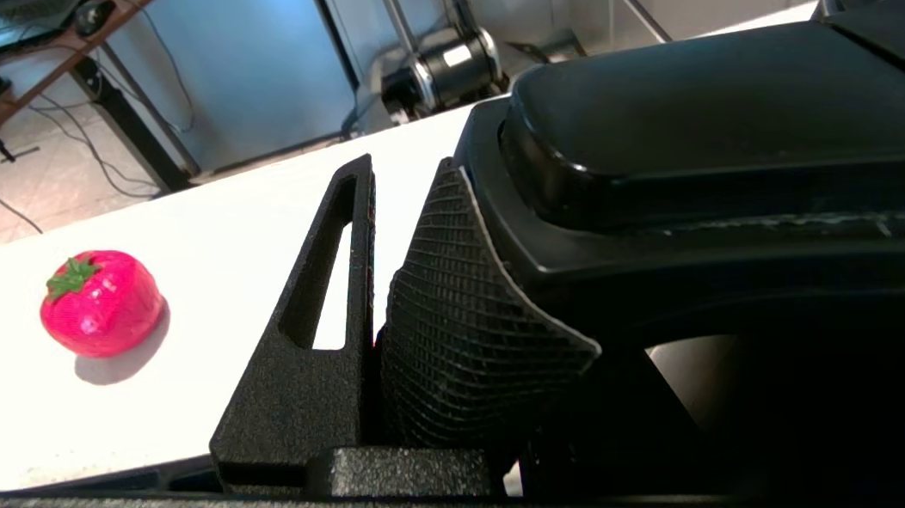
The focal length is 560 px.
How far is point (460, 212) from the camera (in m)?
0.07
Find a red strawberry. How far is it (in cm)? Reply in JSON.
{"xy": [101, 302], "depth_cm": 37.4}
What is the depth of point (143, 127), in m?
1.44
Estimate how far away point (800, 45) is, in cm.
6.9
